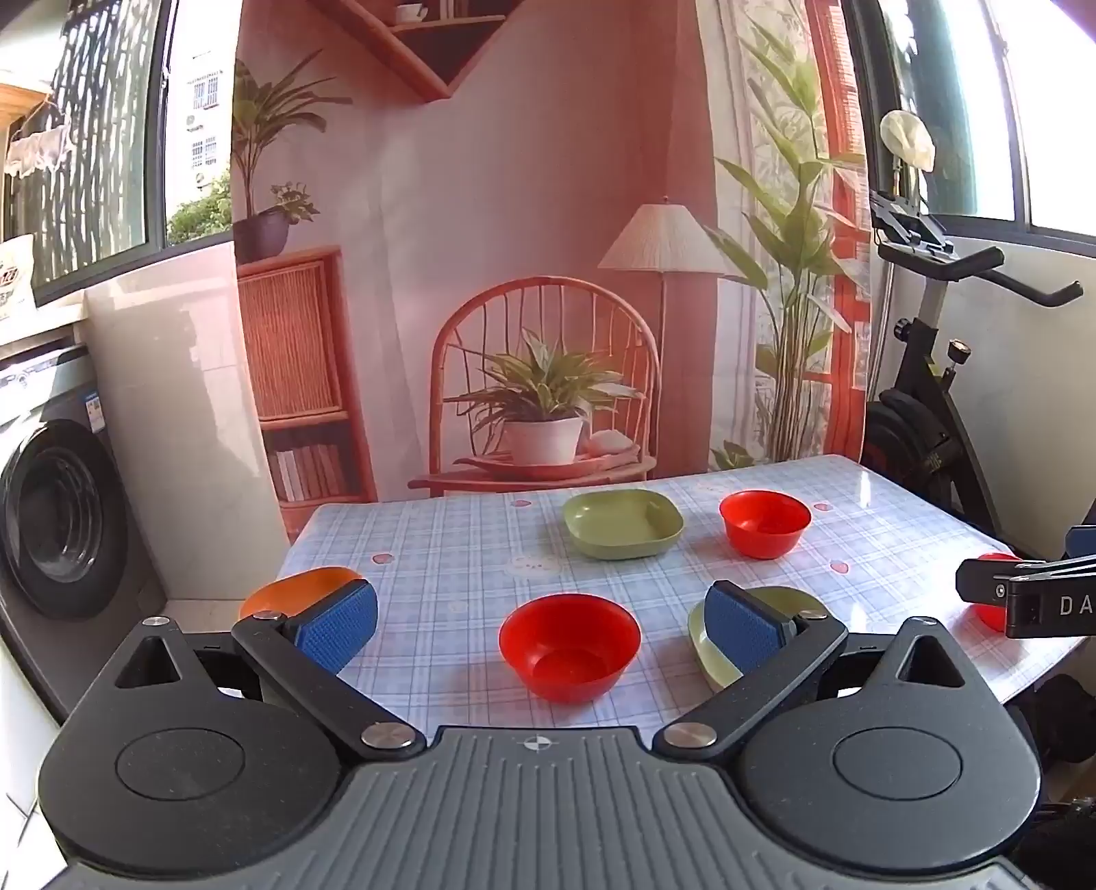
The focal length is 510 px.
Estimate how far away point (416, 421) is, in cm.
90.1
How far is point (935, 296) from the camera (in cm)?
82.1
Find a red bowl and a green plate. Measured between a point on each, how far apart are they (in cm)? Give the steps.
Red bowl: pixel (568, 647), depth ≈ 45.3 cm
Green plate: pixel (618, 524), depth ≈ 68.4 cm
Offset across the image ≈ 11.8 cm
Depth offset = 68.4 - 45.3 = 23.1 cm
Distance = sqrt(offset across the image^2 + depth offset^2) = sqrt(11.8^2 + 23.1^2) = 25.9 cm
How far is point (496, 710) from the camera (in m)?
0.399
